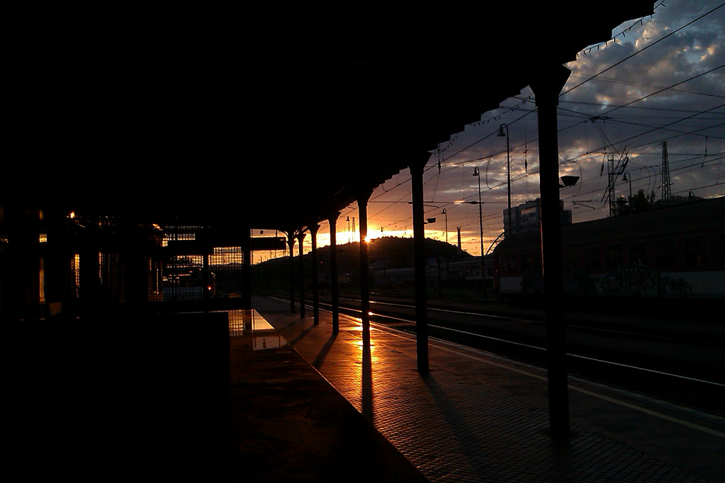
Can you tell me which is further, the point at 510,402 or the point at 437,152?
the point at 437,152

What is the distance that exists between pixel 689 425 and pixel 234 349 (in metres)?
7.21

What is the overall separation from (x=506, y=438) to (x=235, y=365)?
4.03 meters

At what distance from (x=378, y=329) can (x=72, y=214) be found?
1003cm

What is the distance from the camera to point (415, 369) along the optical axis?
1045 cm

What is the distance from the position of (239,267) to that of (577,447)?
1461 centimetres

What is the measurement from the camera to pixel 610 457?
5287 mm

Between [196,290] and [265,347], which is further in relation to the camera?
[196,290]

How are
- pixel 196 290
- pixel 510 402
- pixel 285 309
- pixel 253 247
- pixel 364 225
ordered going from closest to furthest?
pixel 510 402
pixel 364 225
pixel 196 290
pixel 253 247
pixel 285 309

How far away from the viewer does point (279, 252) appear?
1198 inches

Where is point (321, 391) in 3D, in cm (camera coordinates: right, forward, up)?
(-44, 598, -162)

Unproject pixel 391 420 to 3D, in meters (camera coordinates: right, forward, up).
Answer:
(0.36, 6.76, -2.19)

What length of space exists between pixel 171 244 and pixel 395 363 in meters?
10.4

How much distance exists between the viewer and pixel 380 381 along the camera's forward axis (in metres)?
9.30

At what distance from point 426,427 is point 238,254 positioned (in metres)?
13.1

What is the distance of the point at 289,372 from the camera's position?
7.40m

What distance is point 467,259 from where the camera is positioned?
77.9 m

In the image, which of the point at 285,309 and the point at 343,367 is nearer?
the point at 343,367

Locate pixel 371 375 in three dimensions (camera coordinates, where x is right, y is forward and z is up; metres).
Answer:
(0.17, 9.86, -2.40)

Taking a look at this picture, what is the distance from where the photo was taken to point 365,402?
7.73 meters

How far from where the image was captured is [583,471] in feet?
16.2

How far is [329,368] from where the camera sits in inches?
428

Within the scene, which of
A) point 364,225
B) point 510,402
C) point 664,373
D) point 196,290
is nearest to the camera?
point 510,402
